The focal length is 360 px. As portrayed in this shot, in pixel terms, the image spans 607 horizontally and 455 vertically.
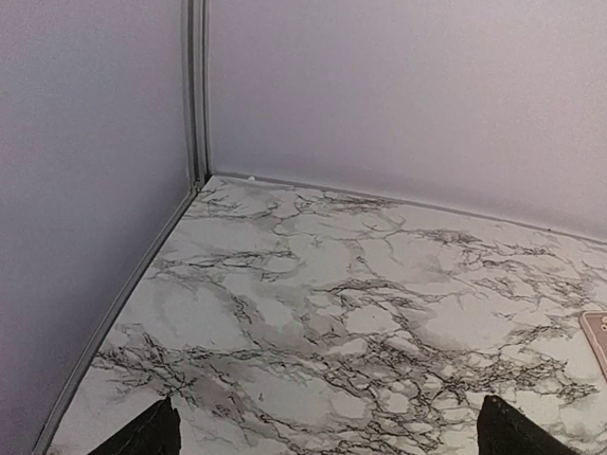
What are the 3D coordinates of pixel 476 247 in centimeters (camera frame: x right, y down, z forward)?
(25.1, 2.8, 47.9)

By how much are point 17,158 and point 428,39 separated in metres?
0.50

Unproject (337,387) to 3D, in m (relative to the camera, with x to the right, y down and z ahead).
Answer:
(0.030, 0.145, 0.300)

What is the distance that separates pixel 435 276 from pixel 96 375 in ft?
1.31

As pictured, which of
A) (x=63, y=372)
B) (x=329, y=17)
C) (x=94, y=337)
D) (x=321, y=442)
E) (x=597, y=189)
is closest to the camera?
(x=321, y=442)

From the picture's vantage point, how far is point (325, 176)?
588mm

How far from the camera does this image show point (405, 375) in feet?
1.02

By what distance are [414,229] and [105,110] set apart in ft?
1.42

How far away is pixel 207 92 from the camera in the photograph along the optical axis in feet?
1.76

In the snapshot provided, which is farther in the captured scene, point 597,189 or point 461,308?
point 597,189

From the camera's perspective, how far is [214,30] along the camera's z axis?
476 mm

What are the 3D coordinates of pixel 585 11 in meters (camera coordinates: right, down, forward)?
(0.409, -0.328, 0.345)

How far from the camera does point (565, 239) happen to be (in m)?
0.52

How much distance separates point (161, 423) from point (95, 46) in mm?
365

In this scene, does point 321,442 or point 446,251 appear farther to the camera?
point 446,251

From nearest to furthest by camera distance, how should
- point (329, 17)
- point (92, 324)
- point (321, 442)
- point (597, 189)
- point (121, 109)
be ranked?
point (321, 442) < point (92, 324) < point (121, 109) < point (329, 17) < point (597, 189)

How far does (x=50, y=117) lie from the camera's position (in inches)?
10.18

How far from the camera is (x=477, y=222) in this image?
1.737 feet

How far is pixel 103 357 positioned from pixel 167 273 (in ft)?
0.42

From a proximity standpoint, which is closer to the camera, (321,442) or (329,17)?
(321,442)

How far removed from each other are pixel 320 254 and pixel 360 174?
195 mm

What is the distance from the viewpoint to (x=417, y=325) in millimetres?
361

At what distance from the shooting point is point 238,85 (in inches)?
20.64
